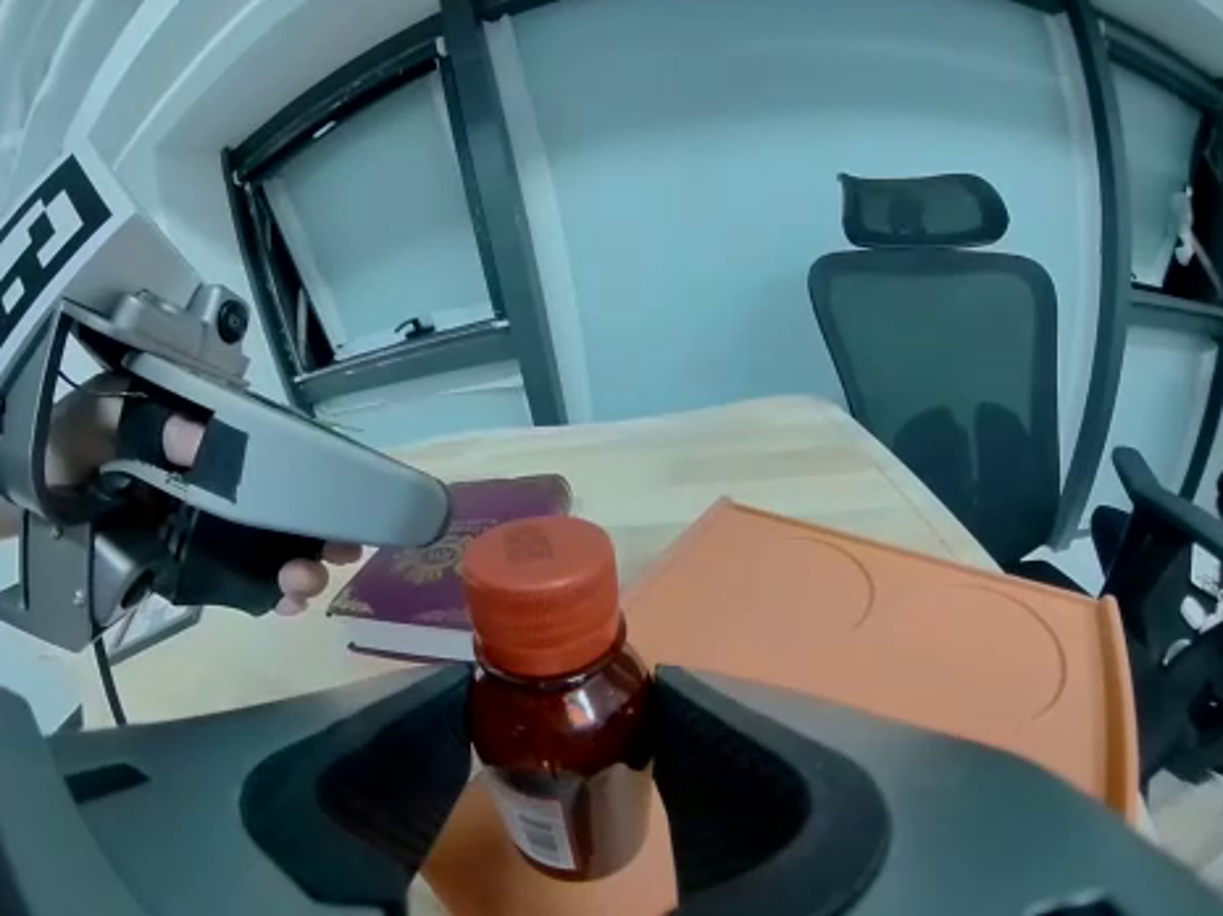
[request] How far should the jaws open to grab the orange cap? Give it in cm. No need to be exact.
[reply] 3 centimeters
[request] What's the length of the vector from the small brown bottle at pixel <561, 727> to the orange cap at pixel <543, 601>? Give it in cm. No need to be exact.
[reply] 4 centimeters
